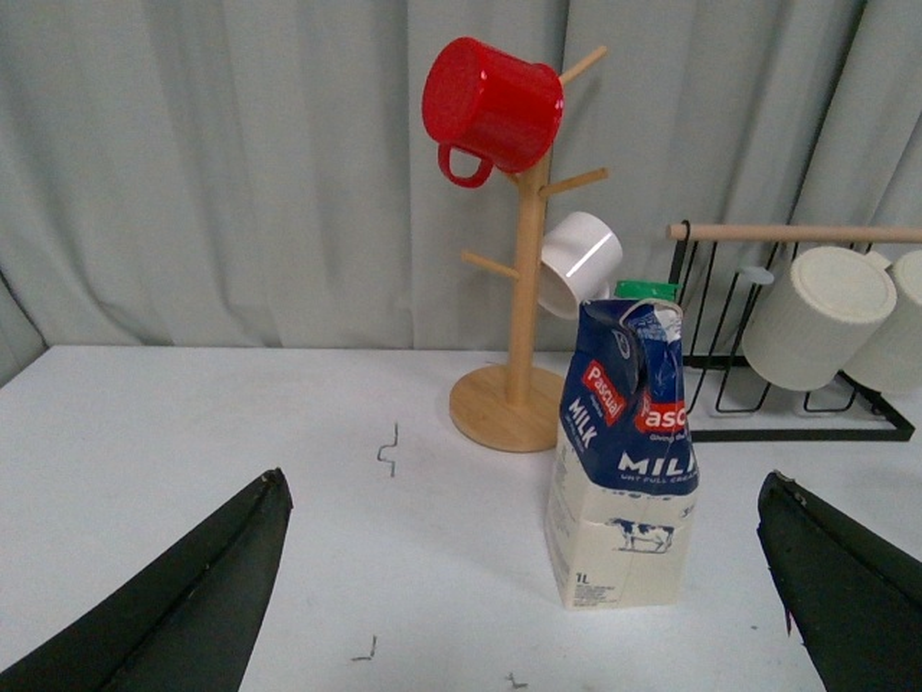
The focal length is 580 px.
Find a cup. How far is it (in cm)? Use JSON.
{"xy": [491, 104], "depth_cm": 34.3}
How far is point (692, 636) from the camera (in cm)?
35.4
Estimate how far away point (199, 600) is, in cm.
7.2
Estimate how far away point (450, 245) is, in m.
0.541
